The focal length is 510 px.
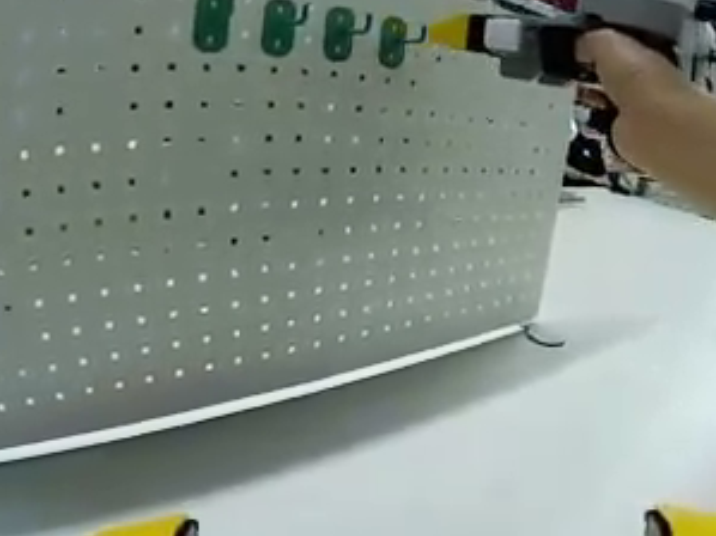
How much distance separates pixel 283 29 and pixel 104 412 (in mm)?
322

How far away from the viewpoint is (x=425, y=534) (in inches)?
11.91

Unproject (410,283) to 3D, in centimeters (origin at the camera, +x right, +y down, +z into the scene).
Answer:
(5.1, 1.5, 49.1)

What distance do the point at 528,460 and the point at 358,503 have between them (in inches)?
5.79

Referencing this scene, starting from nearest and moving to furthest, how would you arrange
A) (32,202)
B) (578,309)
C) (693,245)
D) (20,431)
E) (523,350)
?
1. (32,202)
2. (20,431)
3. (523,350)
4. (578,309)
5. (693,245)

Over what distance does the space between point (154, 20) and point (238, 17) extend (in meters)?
0.061

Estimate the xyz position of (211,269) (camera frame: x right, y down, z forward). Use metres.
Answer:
(-0.112, 0.000, 0.377)

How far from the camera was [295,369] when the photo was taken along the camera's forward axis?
1.475ft

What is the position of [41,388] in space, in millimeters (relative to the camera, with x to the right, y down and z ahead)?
(-244, 88, 324)

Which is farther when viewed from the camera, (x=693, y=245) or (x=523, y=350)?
(x=693, y=245)

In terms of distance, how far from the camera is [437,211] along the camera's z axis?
47.8cm

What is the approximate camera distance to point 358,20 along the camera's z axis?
368 mm

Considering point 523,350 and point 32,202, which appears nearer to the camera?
point 32,202

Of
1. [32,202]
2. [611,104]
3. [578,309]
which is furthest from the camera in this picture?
[578,309]

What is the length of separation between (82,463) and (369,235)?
0.312 meters

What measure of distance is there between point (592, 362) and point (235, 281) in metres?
0.410

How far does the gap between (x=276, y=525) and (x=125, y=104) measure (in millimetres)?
296

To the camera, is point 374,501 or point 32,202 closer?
point 32,202

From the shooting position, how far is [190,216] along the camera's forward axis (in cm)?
35.4

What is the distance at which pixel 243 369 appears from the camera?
1.375 feet

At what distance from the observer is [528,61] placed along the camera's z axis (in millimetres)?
285

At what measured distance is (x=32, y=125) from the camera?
0.271 m

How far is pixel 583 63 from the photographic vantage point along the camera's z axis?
10.33 inches
